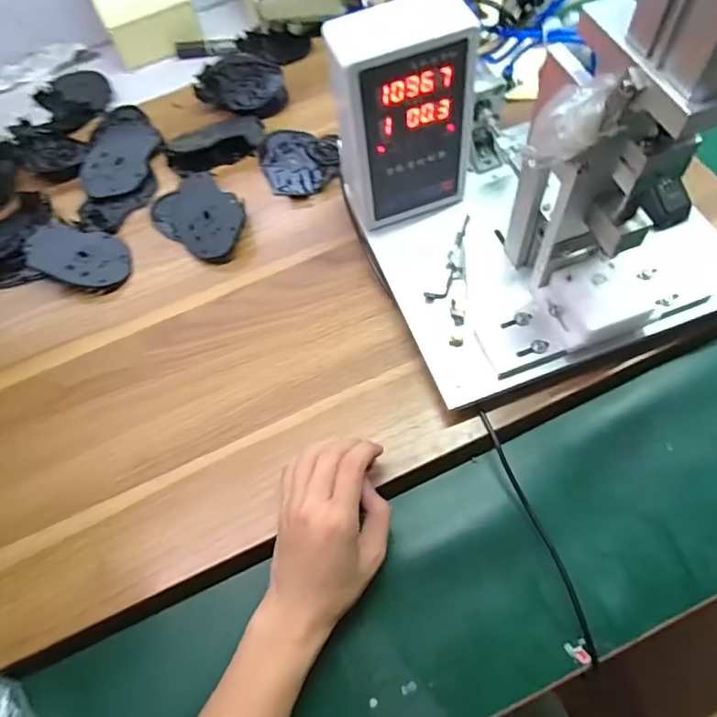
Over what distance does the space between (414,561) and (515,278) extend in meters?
0.271

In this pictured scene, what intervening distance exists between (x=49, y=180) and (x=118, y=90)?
7.76 inches

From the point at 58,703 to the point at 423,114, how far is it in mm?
555

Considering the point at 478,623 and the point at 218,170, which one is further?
the point at 218,170

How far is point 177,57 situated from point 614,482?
80.5cm

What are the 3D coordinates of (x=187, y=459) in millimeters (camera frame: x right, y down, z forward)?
(-152, 90, 473)

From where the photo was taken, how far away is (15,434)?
1.629 ft

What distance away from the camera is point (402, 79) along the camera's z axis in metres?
0.412

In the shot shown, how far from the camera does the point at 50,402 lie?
20.14 inches

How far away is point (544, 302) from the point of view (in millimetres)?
462

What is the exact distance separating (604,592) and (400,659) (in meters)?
0.168

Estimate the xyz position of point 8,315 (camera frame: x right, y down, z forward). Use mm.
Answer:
(-365, -45, 558)

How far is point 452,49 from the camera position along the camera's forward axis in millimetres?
404

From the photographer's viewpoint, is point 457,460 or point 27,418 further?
point 27,418

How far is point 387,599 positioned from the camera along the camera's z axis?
43.0cm

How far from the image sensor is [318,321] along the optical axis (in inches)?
20.94

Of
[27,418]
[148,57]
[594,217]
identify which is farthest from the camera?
[148,57]

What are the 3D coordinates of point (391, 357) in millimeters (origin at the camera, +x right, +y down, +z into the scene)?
(31, -1, 495)

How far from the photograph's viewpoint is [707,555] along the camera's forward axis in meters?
0.432

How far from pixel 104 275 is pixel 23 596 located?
0.311 metres

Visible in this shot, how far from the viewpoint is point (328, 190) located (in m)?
0.609

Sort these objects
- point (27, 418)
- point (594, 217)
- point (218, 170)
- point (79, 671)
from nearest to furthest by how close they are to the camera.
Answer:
point (594, 217) < point (79, 671) < point (27, 418) < point (218, 170)

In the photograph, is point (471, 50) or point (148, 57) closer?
point (471, 50)
